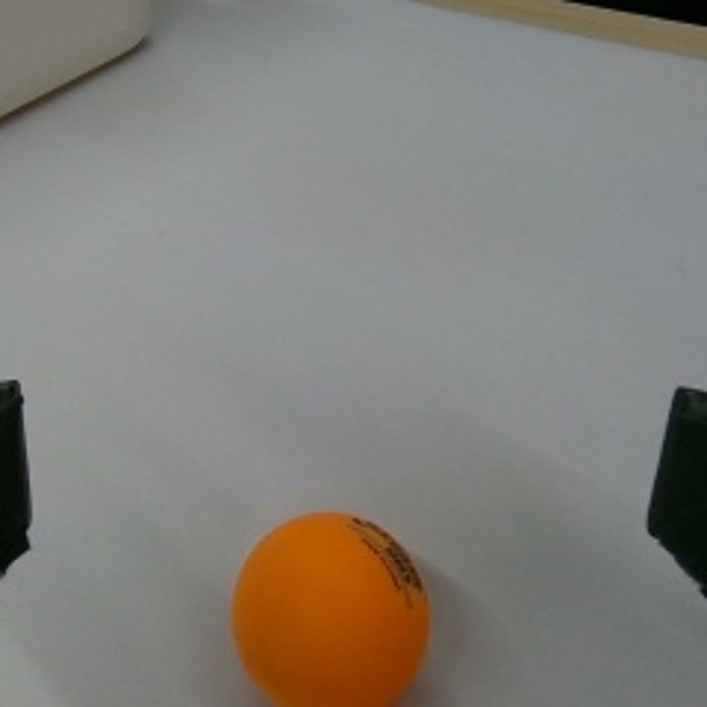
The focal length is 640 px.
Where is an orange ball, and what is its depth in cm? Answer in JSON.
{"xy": [331, 608], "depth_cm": 11.8}
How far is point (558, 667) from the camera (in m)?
0.137
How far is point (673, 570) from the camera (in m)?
0.148
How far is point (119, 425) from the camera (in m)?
0.191
